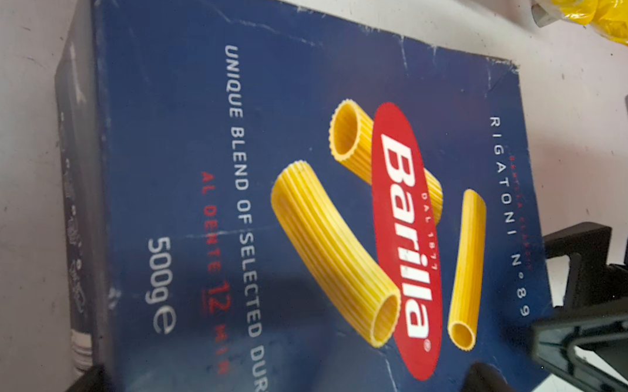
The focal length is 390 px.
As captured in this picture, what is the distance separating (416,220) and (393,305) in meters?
0.030

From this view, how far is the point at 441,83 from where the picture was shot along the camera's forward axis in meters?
0.167

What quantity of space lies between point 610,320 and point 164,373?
159 mm

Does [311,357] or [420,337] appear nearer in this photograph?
[311,357]

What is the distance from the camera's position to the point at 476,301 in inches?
6.53

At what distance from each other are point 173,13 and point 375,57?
75 millimetres

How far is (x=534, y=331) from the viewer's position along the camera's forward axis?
0.165 meters

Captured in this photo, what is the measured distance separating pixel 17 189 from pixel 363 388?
0.127m

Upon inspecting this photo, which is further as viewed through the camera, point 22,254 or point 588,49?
point 588,49

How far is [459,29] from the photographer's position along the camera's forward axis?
1.044ft

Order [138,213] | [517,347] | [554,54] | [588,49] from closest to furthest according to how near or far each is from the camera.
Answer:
1. [138,213]
2. [517,347]
3. [554,54]
4. [588,49]

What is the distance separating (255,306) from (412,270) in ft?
0.208

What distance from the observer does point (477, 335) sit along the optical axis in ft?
0.535

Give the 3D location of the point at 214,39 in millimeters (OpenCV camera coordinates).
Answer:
(-26, -38, 99)

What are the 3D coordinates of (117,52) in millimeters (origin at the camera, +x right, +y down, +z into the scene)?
(-43, -30, 82)

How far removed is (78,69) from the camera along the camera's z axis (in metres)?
0.093

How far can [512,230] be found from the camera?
19.1 cm

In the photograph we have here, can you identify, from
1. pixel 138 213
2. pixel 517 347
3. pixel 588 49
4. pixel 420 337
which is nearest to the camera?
pixel 138 213

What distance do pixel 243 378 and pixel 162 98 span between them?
0.064m

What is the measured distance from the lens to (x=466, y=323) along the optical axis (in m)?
0.160

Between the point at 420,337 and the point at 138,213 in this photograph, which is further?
the point at 420,337

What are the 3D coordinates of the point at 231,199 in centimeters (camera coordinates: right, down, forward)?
(-2.1, 0.1, 9.7)

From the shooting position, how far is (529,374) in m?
0.186
